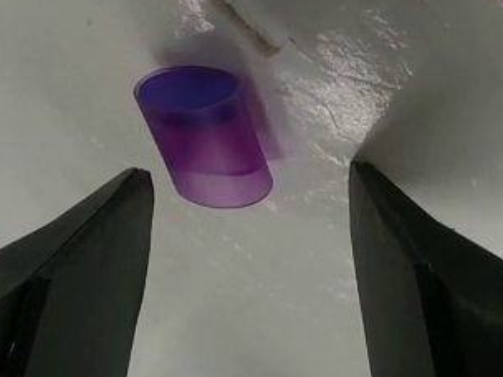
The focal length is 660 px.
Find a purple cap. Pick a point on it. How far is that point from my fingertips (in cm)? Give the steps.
Where the fingertips would meet: pixel (249, 178), depth ≈ 14.9 cm
Purple cap: pixel (194, 109), depth ≈ 14.5 cm
Ahead = object depth - fingertip depth = 14.5 - 14.9 = -0.4 cm
Right of the fingertips ≈ -1.2 cm
Down from the fingertips ≈ -1.6 cm
Straight-line distance = sqrt(ahead^2 + right^2 + down^2) = sqrt((-0.4)^2 + (-1.2)^2 + (-1.6)^2) = 2.0 cm
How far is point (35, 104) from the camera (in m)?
0.20
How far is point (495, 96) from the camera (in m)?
0.12
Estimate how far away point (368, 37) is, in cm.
12.8
